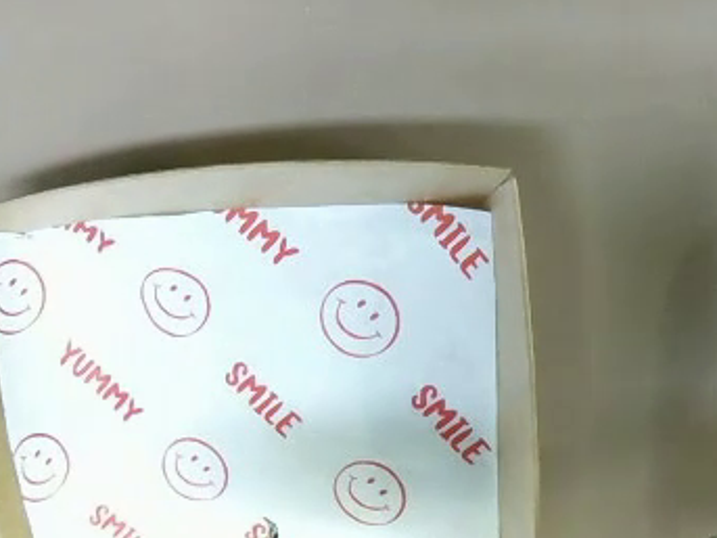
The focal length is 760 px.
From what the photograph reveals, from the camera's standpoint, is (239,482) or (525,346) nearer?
(525,346)

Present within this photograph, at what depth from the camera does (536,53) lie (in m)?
0.14

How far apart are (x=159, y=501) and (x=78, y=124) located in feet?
0.32

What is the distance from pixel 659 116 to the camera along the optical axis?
14.1 centimetres

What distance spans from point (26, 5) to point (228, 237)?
0.08 m

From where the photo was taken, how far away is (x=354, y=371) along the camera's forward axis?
16.5cm

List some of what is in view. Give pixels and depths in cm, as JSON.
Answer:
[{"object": "empty smiley-paper box", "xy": [228, 461], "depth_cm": 17.9}]

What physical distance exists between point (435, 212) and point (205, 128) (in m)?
0.06

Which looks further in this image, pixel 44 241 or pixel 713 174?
pixel 44 241

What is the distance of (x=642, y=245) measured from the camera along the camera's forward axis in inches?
5.82

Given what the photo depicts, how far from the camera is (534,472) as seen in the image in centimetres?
15.6

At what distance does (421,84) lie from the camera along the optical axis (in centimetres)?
15.2

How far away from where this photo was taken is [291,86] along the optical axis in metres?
0.16

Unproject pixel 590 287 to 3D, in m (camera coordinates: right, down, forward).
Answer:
(0.048, 0.004, 0.153)

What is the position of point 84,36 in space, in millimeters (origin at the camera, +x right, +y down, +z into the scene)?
(-66, -56, 169)

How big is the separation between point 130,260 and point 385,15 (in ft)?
0.26

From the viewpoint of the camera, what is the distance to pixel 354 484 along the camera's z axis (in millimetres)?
172
